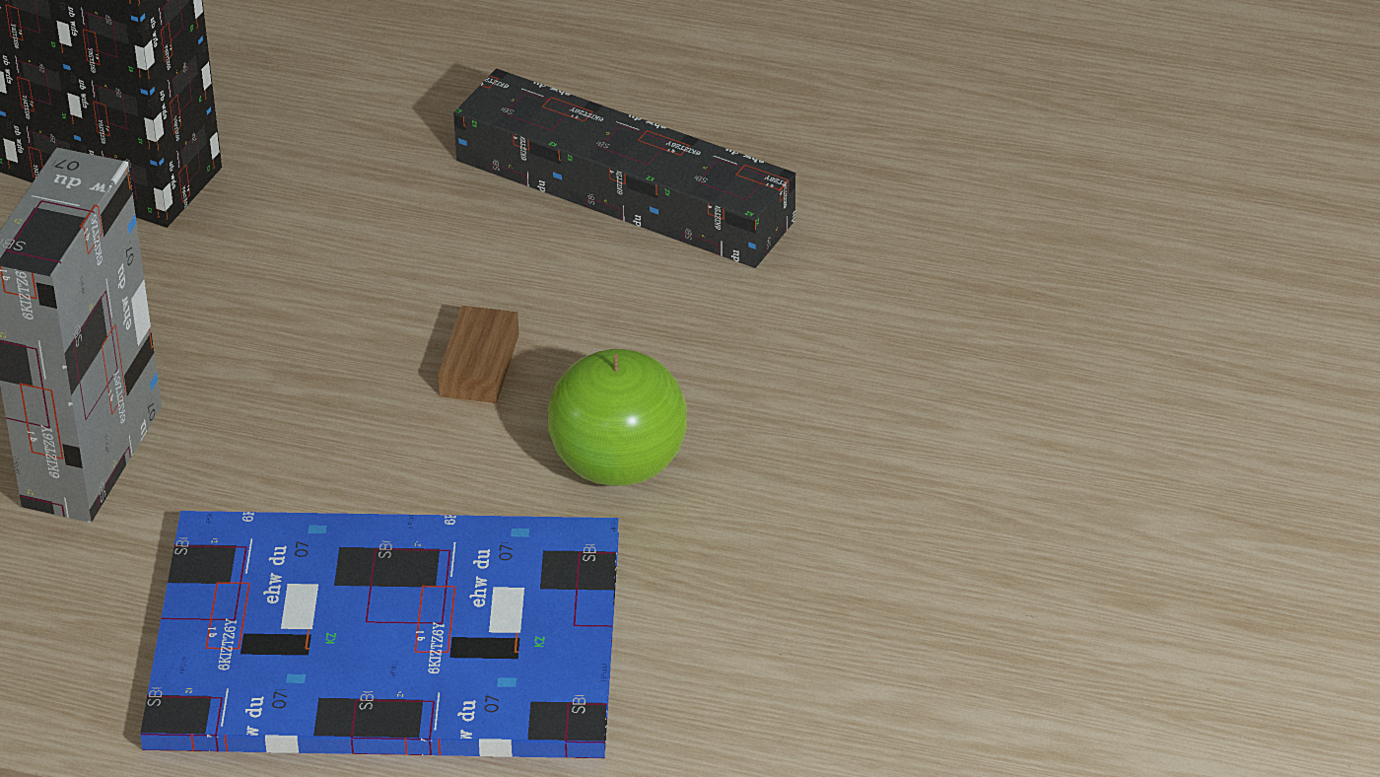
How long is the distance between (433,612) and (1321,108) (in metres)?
0.651

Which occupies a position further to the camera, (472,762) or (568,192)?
(568,192)

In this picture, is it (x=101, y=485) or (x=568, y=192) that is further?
(x=568, y=192)

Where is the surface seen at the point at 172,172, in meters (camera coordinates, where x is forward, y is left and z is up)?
(2.177, 0.292, 0.122)

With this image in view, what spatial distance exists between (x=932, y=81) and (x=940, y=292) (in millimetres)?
189

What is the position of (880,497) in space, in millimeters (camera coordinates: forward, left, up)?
(2028, -100, -57)

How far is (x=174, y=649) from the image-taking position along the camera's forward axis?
1936 mm

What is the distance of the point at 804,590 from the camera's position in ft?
6.493

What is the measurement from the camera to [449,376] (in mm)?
2076

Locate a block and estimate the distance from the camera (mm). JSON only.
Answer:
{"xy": [478, 354], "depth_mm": 2088}

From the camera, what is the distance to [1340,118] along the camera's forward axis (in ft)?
7.405

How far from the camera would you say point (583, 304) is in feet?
7.029

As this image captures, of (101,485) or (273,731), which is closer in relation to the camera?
(273,731)

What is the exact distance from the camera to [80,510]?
2014 millimetres

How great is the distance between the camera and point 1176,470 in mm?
2041

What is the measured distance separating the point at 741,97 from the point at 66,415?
501mm

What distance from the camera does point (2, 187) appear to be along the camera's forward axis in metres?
2.220

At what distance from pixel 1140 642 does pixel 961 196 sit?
0.358 meters
